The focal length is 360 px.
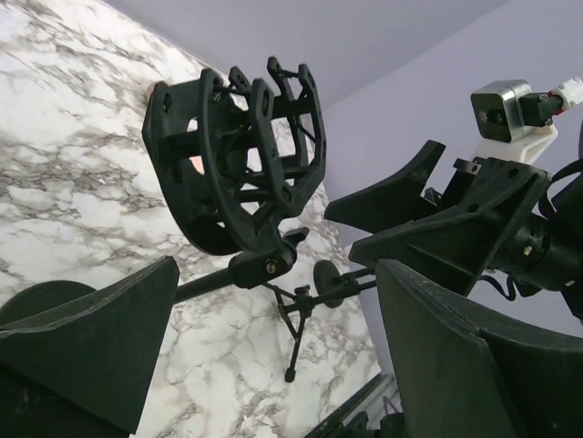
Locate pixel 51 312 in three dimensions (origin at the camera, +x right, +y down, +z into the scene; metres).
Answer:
(-0.062, 0.023, 0.090)

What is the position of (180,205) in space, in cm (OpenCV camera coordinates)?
(-4.6, -0.7, 14.7)

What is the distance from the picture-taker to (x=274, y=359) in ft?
1.871

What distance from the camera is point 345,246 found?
964mm

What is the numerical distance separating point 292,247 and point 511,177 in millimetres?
148

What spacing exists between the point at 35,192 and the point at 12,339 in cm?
36.5

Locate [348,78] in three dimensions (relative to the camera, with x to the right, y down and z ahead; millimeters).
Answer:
(141, -376, 921)

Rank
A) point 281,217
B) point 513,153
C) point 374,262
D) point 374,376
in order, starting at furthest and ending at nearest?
point 374,376
point 513,153
point 374,262
point 281,217

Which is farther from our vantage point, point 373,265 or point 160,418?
point 160,418

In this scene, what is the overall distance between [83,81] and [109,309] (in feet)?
1.556

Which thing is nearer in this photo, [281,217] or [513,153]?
[281,217]

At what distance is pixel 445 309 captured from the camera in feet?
0.294

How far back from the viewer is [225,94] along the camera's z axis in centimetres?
13.6

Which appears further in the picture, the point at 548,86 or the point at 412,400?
the point at 548,86

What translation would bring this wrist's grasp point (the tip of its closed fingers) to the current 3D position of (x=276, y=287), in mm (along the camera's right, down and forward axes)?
(-22, 86, 433)

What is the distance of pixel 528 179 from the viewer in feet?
0.716

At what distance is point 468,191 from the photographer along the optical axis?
0.910 feet

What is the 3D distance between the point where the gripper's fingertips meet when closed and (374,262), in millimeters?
108

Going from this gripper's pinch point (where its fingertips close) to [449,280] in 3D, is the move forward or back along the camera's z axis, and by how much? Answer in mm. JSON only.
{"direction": "forward", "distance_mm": 91}

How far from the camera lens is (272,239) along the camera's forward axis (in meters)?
0.169

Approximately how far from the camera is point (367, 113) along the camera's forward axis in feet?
3.209

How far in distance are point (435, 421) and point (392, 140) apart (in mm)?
918

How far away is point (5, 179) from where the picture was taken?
343mm

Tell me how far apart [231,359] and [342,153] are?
680mm

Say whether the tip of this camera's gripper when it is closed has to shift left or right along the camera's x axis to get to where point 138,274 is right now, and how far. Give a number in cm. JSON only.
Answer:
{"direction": "left", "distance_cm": 4.7}

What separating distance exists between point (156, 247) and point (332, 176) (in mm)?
655

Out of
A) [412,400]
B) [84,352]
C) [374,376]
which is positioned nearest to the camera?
[84,352]
